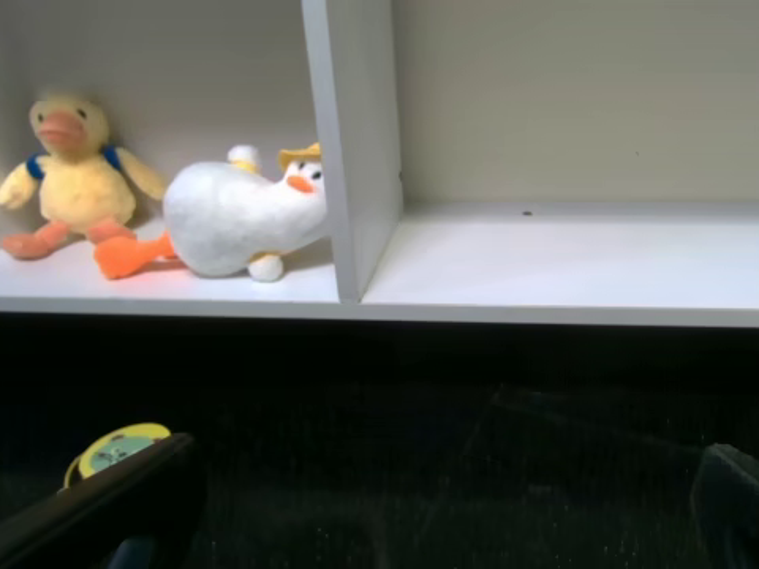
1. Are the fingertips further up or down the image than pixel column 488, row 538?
up
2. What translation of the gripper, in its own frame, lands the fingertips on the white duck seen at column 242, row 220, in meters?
0.138 to the left, 0.045 down, 0.240 forward
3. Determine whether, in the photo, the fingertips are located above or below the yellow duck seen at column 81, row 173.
below
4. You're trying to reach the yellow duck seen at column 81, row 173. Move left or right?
left
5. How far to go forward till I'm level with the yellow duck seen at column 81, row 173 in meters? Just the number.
0.318
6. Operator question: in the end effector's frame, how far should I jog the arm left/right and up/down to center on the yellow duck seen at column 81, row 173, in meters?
0.294 to the left, 0.036 down
